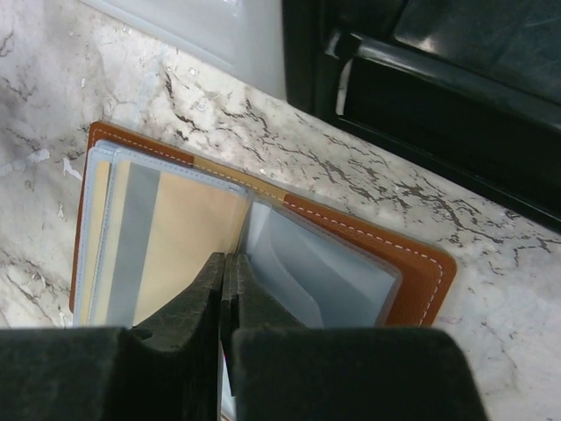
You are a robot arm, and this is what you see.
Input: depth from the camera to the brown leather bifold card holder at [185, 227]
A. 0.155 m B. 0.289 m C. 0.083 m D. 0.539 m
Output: A. 0.155 m
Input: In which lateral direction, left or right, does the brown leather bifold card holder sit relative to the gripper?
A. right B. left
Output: B. left
